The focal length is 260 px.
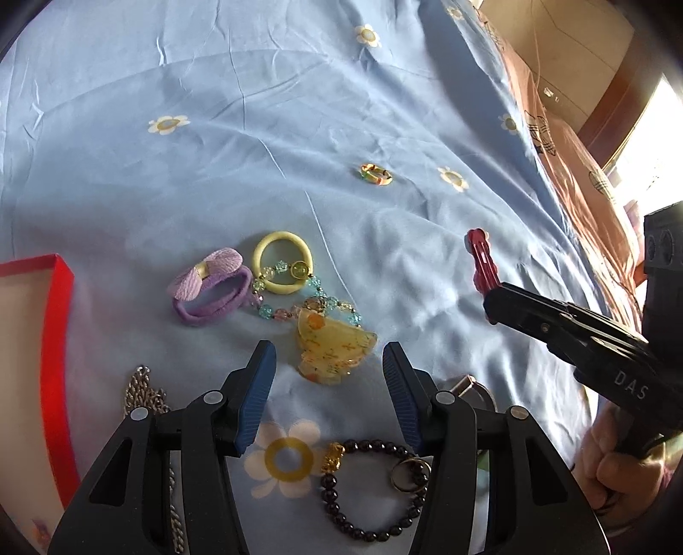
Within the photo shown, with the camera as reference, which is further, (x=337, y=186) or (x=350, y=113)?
(x=350, y=113)

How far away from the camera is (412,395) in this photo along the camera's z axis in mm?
79

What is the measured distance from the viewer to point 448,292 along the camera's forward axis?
18.8 cm

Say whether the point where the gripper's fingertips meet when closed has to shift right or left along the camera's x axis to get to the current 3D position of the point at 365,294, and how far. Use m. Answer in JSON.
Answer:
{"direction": "right", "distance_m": 0.023}

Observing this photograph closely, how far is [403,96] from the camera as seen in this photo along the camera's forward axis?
34.1 centimetres

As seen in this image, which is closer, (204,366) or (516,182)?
(204,366)

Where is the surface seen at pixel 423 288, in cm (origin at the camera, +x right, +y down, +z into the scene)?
(6.8, 0.6, 18.1)

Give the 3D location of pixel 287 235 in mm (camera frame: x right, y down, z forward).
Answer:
(-27, -28, 161)

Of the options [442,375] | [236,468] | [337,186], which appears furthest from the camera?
[337,186]

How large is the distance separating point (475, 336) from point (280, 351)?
5.55 inches

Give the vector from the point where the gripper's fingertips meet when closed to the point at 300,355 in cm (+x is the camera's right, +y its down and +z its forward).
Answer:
(-1.6, 0.7, 1.1)

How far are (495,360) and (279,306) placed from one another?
0.163 metres

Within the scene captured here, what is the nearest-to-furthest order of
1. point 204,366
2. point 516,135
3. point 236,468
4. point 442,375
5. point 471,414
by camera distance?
point 471,414 → point 236,468 → point 204,366 → point 442,375 → point 516,135

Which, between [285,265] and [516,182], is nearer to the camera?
[285,265]

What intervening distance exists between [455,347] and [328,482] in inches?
4.74

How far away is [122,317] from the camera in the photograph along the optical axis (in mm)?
123

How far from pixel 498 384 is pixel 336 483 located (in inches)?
5.27

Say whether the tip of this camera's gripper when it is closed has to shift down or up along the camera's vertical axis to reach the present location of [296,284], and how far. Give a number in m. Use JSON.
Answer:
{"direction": "up", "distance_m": 0.032}

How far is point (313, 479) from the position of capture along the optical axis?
0.108 meters

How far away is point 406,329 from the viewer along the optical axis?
0.542 feet

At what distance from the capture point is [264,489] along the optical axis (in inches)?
3.92

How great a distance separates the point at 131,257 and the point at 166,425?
12.5 centimetres

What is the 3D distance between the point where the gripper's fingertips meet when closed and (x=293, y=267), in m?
0.056

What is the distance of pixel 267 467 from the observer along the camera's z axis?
107 millimetres

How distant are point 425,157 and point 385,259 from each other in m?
0.208

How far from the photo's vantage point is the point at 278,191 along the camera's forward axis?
0.178 meters

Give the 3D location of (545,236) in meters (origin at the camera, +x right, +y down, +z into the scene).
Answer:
(0.401, -0.081, 0.362)
